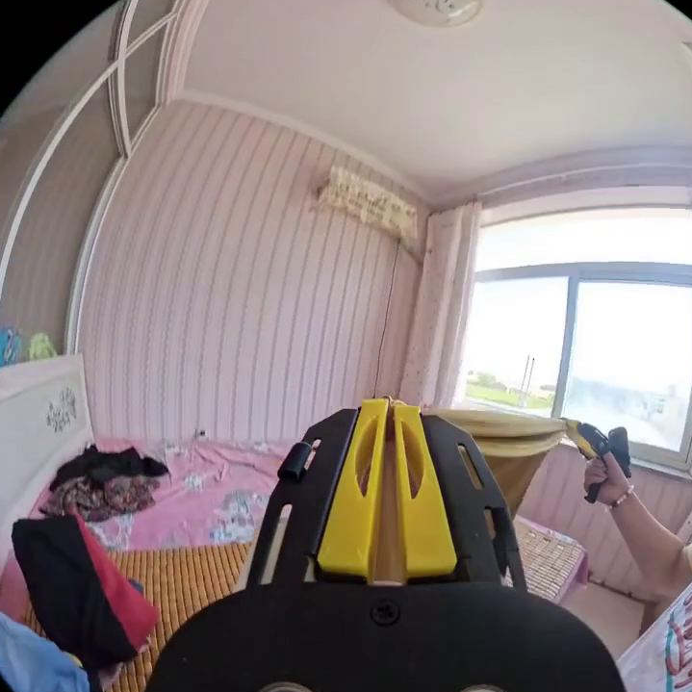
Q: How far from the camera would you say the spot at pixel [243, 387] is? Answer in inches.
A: I'd say 77.6 inches.
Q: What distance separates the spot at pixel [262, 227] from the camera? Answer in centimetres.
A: Looks like 196.0 centimetres.
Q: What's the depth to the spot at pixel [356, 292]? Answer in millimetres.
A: Looks like 2400 millimetres.
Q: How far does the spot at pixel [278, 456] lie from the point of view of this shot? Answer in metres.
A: I'd estimate 1.730 metres.
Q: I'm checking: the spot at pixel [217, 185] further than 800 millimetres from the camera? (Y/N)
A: Y.
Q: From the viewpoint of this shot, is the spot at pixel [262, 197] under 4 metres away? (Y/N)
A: Y.
